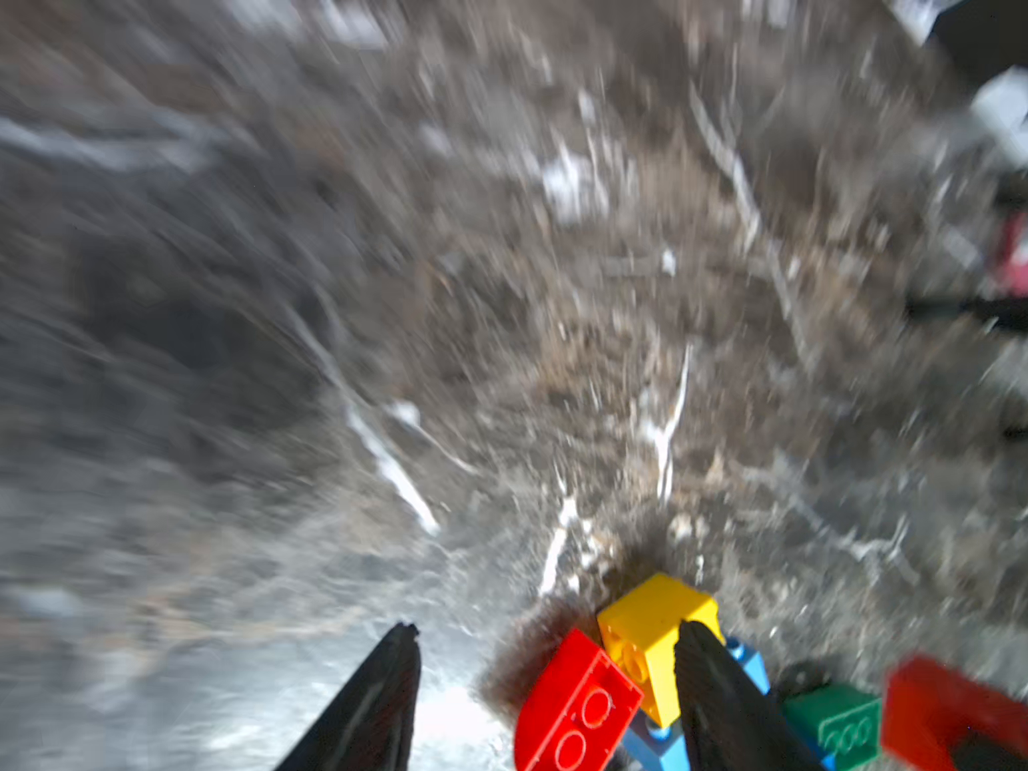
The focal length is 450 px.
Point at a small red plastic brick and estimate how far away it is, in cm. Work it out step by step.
Position in the image: (584, 700)
Opposite edges: (529, 695), (617, 746)
Size in the image = √((617 − 529)² + (746 − 695)²) = 102 px
Real size ≈ 3.8 cm
Depth = focal length × real size ÷ size in the image = 450 × 3.8 ÷ 102 = 16.8 cm
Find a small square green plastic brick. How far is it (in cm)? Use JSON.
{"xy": [838, 714], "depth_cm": 24.7}
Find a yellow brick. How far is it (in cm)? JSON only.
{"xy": [638, 622], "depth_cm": 18.5}
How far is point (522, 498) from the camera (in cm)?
18.0
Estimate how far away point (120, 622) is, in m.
0.122
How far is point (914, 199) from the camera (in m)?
0.343
